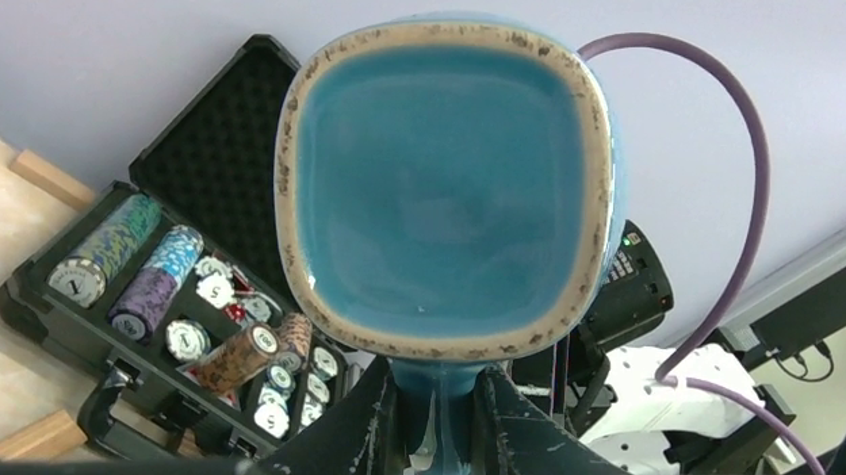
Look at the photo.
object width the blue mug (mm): 58
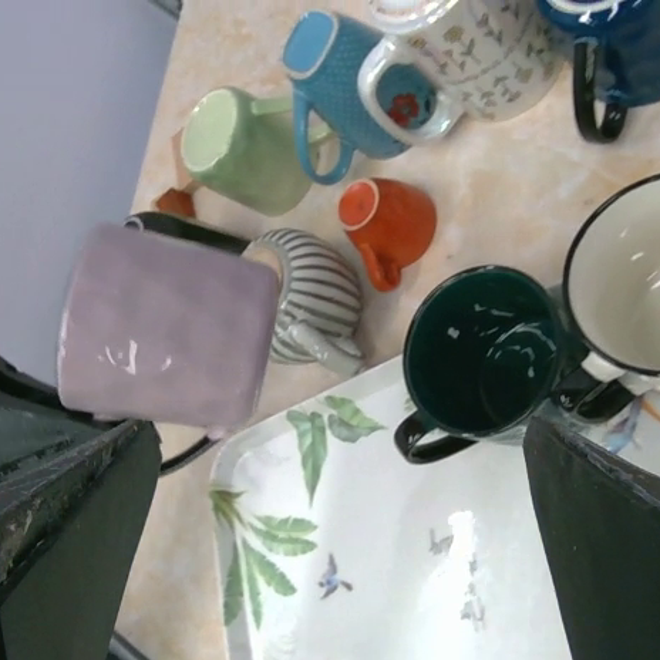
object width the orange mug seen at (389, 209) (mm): 66
